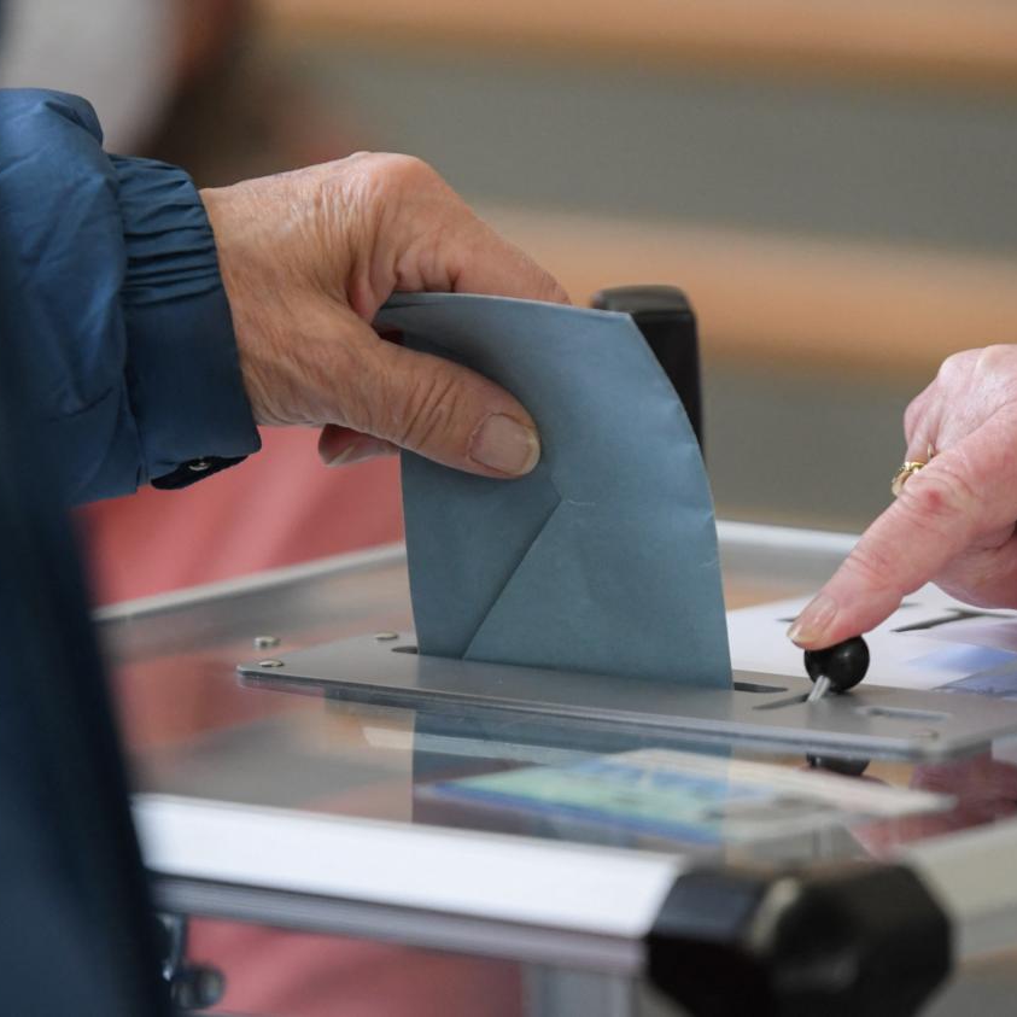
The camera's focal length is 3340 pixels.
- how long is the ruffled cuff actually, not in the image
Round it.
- 10 centimetres
